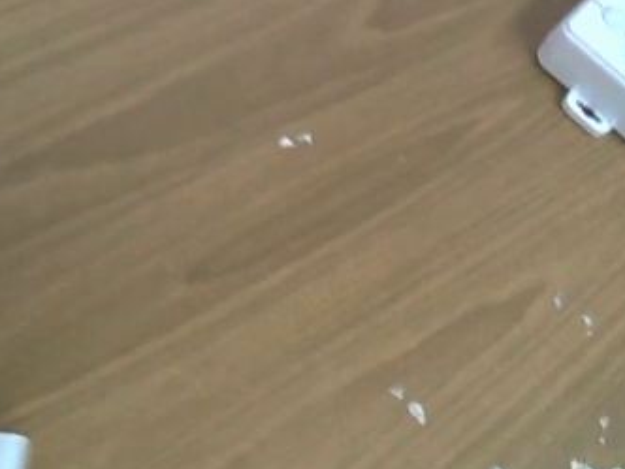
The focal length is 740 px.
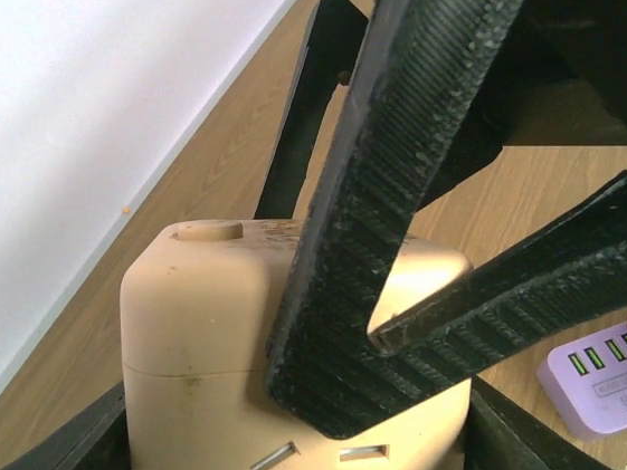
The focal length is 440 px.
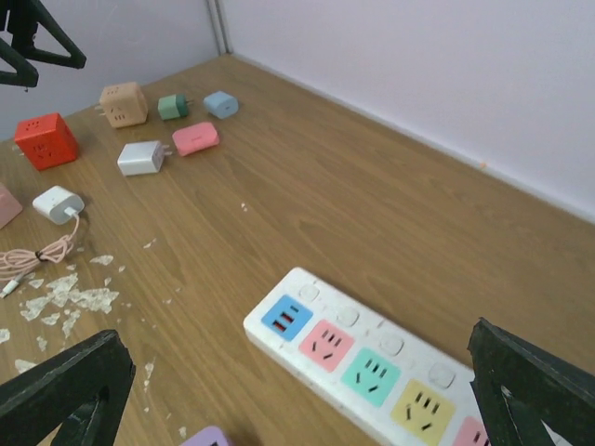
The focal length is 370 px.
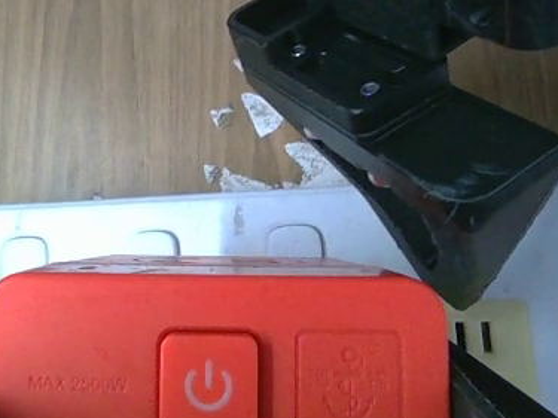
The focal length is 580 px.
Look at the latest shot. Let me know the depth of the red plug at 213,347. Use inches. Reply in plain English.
The camera is separated from the red plug at 213,347 by 2.8 inches.
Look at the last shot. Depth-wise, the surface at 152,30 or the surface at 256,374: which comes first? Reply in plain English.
Comparing how far the surface at 152,30 and the surface at 256,374 are from the camera, the nearer is the surface at 256,374.
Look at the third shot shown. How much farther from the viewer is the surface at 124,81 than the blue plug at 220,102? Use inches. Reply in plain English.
With the blue plug at 220,102 set to zero depth, the surface at 124,81 sits at 6.4 inches.
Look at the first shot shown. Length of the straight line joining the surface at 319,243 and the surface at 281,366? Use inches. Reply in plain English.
Between the surface at 319,243 and the surface at 281,366, the distance is 2.1 inches.
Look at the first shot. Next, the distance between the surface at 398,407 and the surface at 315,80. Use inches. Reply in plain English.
The surface at 398,407 and the surface at 315,80 sit about 5.9 inches from each other.
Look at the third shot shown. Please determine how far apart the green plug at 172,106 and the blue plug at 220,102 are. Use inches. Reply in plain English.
Between the green plug at 172,106 and the blue plug at 220,102, the distance is 3.4 inches.
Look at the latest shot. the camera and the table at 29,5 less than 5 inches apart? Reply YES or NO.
NO
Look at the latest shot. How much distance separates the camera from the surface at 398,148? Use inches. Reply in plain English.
The surface at 398,148 sits 3.8 inches from the camera.
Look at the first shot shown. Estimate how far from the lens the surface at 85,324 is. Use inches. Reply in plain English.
The depth of the surface at 85,324 is 10.7 inches.
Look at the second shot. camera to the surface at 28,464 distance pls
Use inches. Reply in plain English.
The distance between the lens and the surface at 28,464 is 2.3 inches.
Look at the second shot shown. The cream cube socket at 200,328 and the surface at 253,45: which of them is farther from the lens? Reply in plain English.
Of the cream cube socket at 200,328 and the surface at 253,45, the one farther from the camera is the surface at 253,45.
